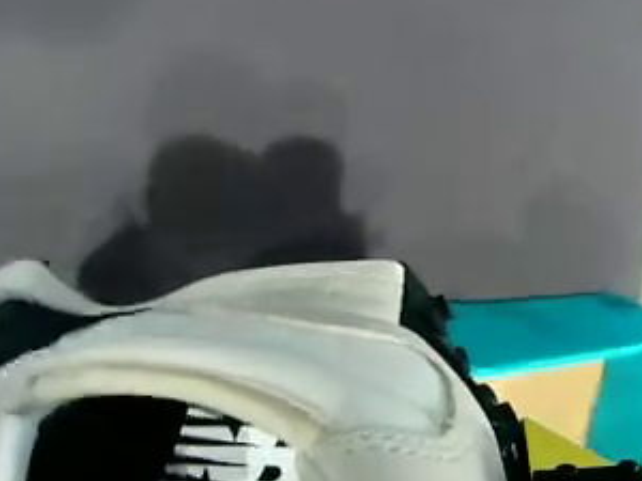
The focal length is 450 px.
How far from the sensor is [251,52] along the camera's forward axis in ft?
1.23

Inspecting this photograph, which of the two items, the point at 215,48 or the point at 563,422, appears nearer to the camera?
the point at 215,48

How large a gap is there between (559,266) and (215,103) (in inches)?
15.11

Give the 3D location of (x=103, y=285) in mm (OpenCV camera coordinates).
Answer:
(-226, 40, 419)

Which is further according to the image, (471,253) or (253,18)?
(471,253)

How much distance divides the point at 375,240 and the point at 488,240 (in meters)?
0.11

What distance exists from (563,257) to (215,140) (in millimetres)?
372

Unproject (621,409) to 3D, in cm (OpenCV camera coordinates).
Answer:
(34.5, 20.9, 42.2)

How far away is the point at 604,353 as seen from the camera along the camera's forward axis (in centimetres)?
30.5

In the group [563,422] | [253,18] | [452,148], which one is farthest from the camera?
[563,422]

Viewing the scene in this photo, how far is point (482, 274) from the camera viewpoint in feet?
1.41

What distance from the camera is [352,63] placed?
37.8 cm

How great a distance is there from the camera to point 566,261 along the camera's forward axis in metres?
0.43

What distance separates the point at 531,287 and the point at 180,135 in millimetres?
383

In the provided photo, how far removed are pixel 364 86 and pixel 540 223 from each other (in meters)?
0.22

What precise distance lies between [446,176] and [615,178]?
0.647 feet

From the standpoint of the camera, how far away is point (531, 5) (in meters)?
0.36

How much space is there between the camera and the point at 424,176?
15.92 inches

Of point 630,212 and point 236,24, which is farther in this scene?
point 630,212

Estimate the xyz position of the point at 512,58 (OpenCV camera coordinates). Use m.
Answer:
(0.170, -0.177, 0.377)

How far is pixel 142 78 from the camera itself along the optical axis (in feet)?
1.23

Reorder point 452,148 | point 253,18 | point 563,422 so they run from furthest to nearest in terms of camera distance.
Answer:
point 563,422 → point 452,148 → point 253,18

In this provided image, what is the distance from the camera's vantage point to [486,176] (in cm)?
40.5
